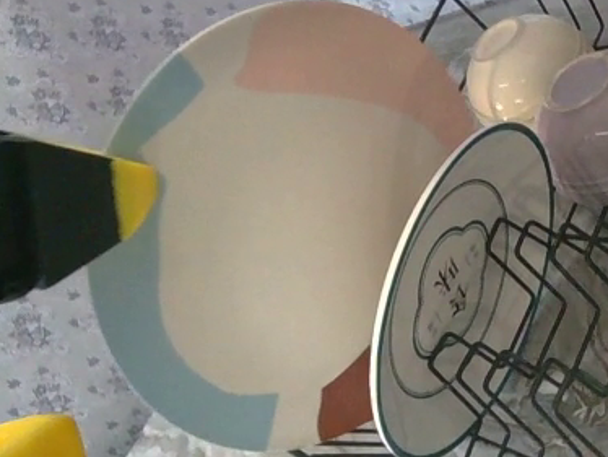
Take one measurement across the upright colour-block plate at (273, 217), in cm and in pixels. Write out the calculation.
Real size: about 23.4 cm
Edges: (185, 431), (340, 3)
Size in pixels = sqrt((340 - 185)^2 + (431 - 3)^2) = 455 px
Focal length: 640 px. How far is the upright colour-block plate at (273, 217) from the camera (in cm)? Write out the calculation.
Distance from the camera = focal length * real size / size in pixels = 640 * 23.4 / 455 = 32.9 cm
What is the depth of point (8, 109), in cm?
72.5
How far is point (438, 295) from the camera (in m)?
0.36
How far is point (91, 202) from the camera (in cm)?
25.7
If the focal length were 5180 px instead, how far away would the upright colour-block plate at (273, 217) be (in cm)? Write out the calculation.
Distance from the camera = focal length * real size / size in pixels = 5180 * 23.4 / 455 = 266.4 cm
